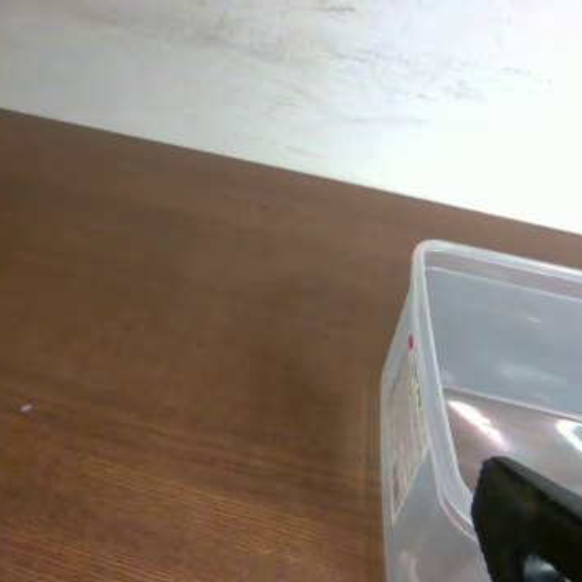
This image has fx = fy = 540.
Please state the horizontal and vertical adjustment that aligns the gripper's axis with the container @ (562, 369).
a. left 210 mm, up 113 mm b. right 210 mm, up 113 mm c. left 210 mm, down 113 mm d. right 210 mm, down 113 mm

d

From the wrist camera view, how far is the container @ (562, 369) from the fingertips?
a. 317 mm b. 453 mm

a

